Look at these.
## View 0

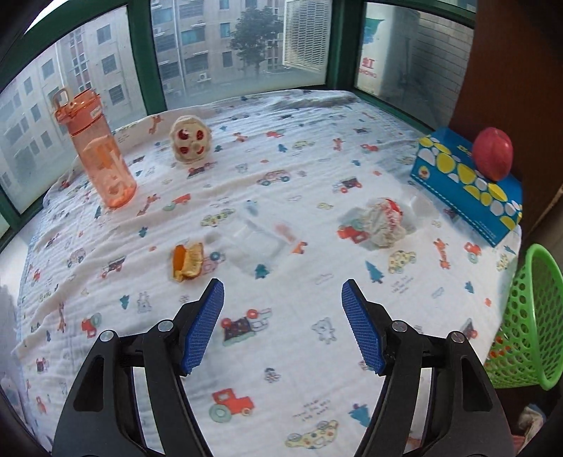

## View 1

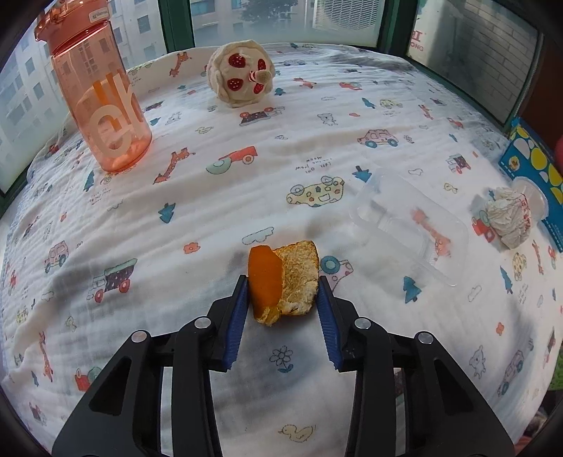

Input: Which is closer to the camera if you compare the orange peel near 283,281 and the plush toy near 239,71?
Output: I'd say the orange peel.
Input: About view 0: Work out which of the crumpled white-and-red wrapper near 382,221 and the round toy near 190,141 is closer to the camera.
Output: The closer one is the crumpled white-and-red wrapper.
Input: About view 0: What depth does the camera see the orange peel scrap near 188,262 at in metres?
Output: Approximately 0.226 m.
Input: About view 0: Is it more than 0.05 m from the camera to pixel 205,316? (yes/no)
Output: Yes.
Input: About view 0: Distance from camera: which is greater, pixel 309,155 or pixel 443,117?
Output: pixel 443,117
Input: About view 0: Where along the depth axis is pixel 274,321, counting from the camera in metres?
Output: Close to 0.203 m.
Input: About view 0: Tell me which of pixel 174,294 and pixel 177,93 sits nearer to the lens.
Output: Pixel 174,294 is in front.
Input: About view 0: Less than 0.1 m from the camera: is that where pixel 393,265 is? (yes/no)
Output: No.
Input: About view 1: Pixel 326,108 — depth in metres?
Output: 0.235 m from the camera.
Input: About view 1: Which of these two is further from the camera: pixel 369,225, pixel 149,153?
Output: I'd go with pixel 149,153.
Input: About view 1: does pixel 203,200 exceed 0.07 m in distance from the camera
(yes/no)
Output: Yes.
